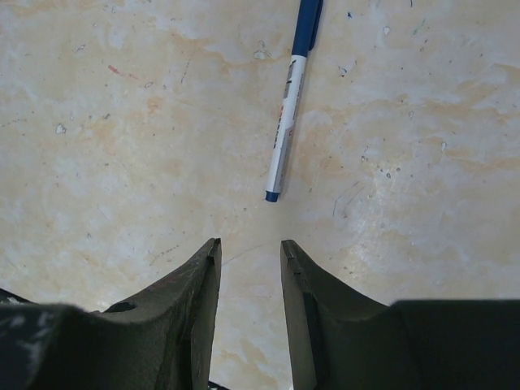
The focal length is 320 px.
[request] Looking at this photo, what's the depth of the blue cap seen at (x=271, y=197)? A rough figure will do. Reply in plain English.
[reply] Its depth is about 23 cm.
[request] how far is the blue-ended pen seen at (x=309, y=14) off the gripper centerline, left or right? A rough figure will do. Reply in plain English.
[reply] My estimate is 4 cm right.
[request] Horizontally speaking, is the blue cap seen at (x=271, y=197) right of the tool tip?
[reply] Yes.
